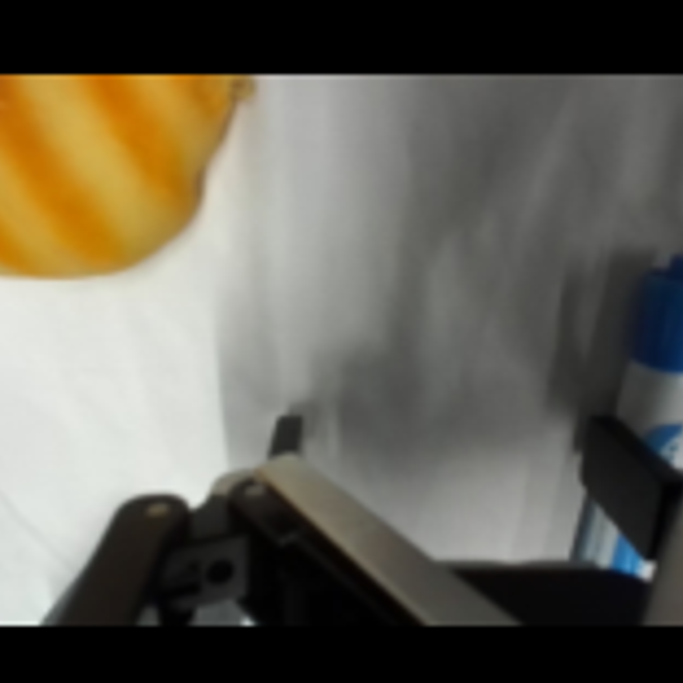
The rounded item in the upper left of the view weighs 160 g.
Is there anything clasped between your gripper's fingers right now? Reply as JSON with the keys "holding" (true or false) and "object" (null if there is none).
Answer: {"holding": false, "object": null}
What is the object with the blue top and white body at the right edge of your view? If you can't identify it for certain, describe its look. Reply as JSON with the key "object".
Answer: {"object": "a blue-topped white cylindrical item, possibly a marker or a bottle"}
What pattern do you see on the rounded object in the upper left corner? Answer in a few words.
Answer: Orange and pale yellow stripes
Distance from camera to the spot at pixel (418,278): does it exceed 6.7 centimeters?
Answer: Yes
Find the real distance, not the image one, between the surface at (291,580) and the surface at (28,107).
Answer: Approximately 11 centimeters
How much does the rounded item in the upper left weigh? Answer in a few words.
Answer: 160 g
